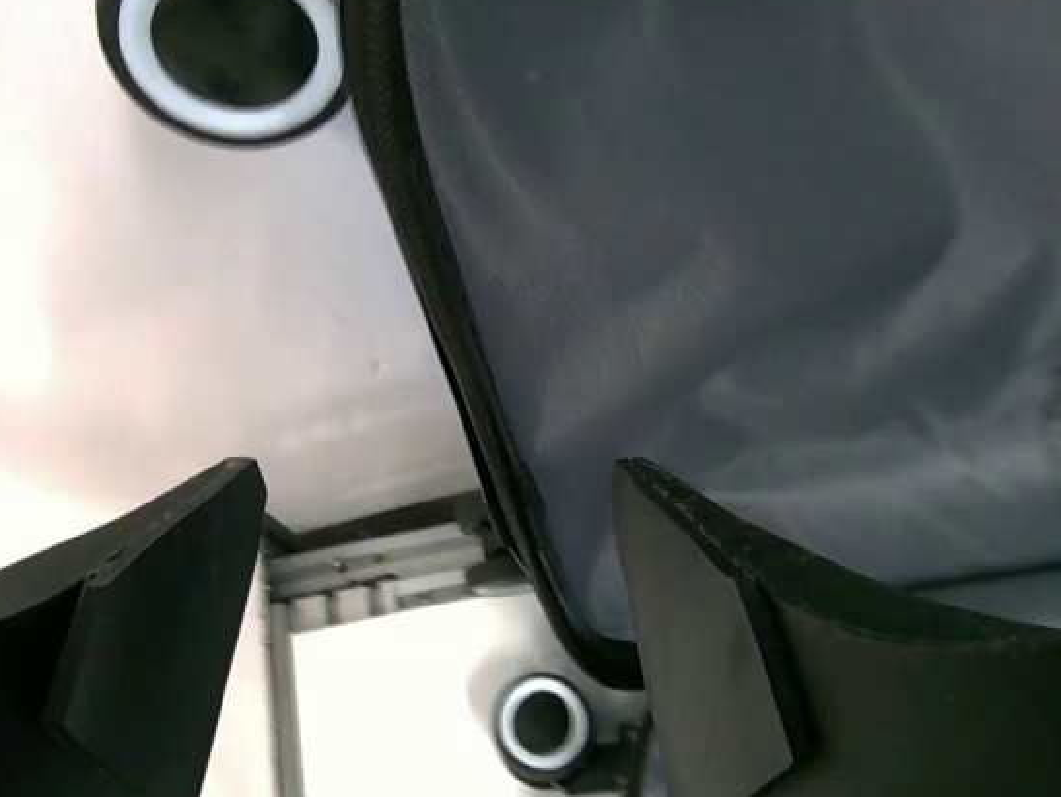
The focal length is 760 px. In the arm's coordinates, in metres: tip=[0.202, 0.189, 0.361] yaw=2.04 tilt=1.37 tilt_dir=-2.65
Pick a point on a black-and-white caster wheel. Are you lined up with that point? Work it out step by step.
Black-and-white caster wheel: at (545, 737)
Where the gripper would land if it went straight down: (519, 678)
Gap right in the picture: about 0.014 m
Gap up in the picture: about -0.033 m
Picture right, in the arm's axes = (cos(yaw), sin(yaw)) = (cos(2.04), sin(2.04)) = (-0.452, 0.892)
Picture up, in the arm's axes = (-sin(yaw), cos(yaw)) = (-0.892, -0.452)
Move = gap right * picture right + gap up * picture up = 0.014 * (-0.452, 0.892) + (-0.033) * (-0.892, -0.452) = (0.023, 0.027) m
New position = tip + move = (0.202, 0.189) + (0.023, 0.027) = (0.225, 0.216) m
Distance to move = sqrt(0.023^2 + 0.027^2) = 0.035 m
Lined up (within 0.02 m)? 0.035 >= 0.02, so no
